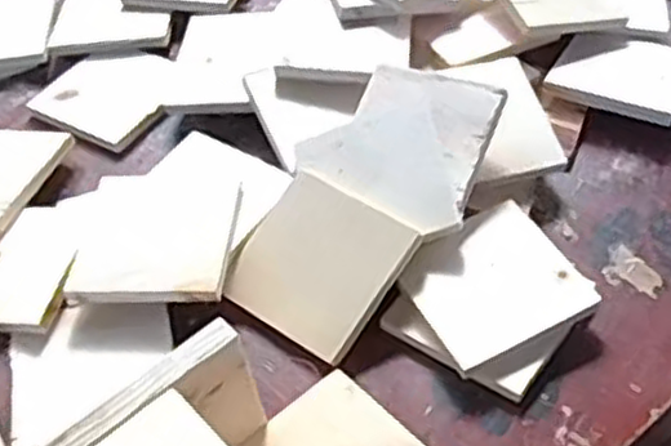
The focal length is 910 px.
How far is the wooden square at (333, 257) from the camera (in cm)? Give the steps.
Edge pixels: (360, 198), (272, 332)
Physical span ≈ 9.4 cm
Span in pixels = √((360 − 272)² + (332 − 198)²) = 160 px
Distance = focal length × physical span ÷ span in pixels = 910 × 9.4 ÷ 160 = 53.5 cm
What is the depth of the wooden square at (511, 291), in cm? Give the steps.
Edge pixels: (436, 353), (563, 254)
Physical span ≈ 9.2 cm
Span in pixels = √((563 − 436)² + (353 − 254)²) = 161 px
Distance = focal length × physical span ÷ span in pixels = 910 × 9.2 ÷ 161 = 52.0 cm
